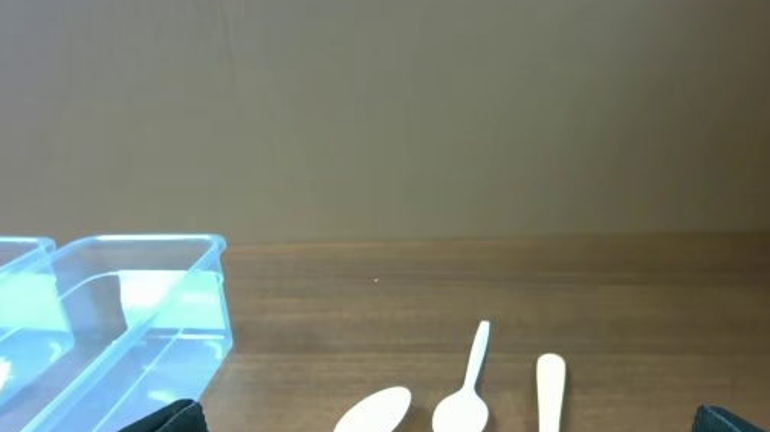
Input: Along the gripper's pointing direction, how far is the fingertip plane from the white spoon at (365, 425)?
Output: Around 7.4 inches forward.
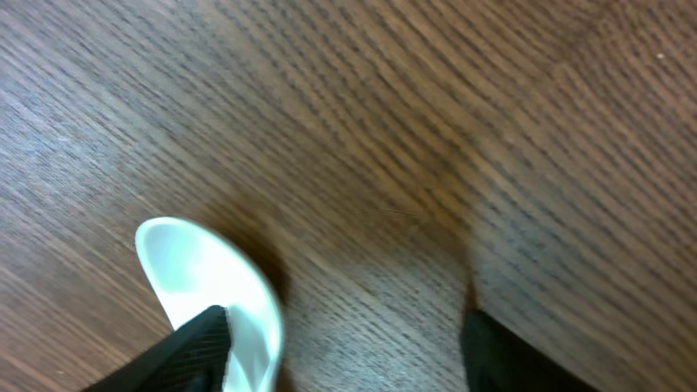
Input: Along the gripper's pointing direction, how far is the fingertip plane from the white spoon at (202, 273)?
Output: Around 0.2 inches forward.
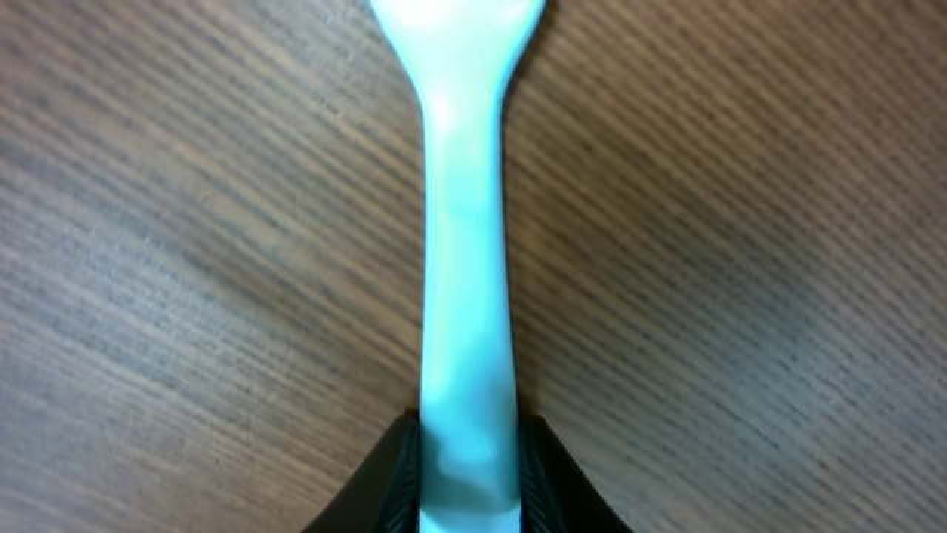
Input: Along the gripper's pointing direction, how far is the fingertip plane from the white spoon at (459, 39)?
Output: Around 0.4 inches forward.
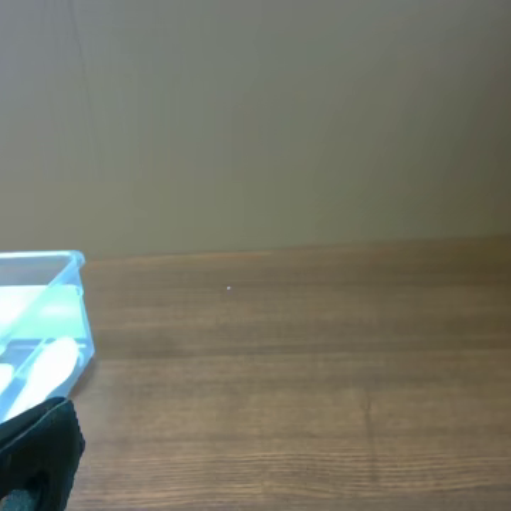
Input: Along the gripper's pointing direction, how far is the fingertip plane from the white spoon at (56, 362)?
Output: Around 9.8 inches forward.
